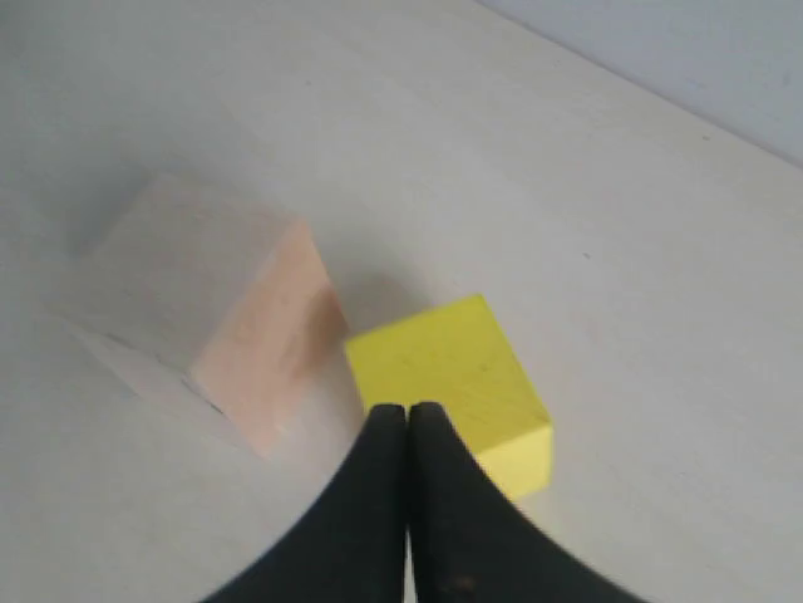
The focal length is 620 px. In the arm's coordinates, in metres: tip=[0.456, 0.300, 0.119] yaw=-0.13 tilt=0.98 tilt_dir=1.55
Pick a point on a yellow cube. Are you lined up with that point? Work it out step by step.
Yellow cube: at (447, 354)
Where the gripper would land if lowered straight down: (459, 589)
Error right in the image ≈ 0.003 m
Error up in the image ≈ 0.069 m
Image right, in the arm's axes = (cos(yaw), sin(yaw)) = (cos(-0.13), sin(-0.13)) = (0.992, -0.130)
Image up, in the arm's axes = (-sin(yaw), cos(yaw)) = (0.130, 0.992)
Move = error right × image right + error up × image up = 0.003 × (0.992, -0.130) + 0.069 × (0.130, 0.992) = (0.012, 0.068) m
Target = tip + move = (0.456, 0.300) + (0.012, 0.068) = (0.468, 0.368) m
Distance to move = √(0.012² + 0.068²) = 0.069 m
Lined up (within 0.02 m)? 0.069 ≥ 0.02, so no
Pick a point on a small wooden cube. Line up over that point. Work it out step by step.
Small wooden cube: at (207, 282)
Where the gripper would land if lowered straight down: (459, 589)
Error right in the image ≈ -0.091 m
Error up in the image ≈ 0.101 m
Image right, in the arm's axes = (cos(yaw), sin(yaw)) = (cos(-0.13), sin(-0.13)) = (0.992, -0.130)
Image up, in the arm's axes = (-sin(yaw), cos(yaw)) = (0.130, 0.992)
Move = error right × image right + error up × image up = -0.091 × (0.992, -0.130) + 0.101 × (0.130, 0.992) = (-0.077, 0.112) m
Target = tip + move = (0.456, 0.300) + (-0.077, 0.112) = (0.379, 0.412) m
Distance to move = √((-0.077)² + 0.112²) = 0.136 m
Already lined up (within 0.02 m)? 0.136 ≥ 0.02, so no
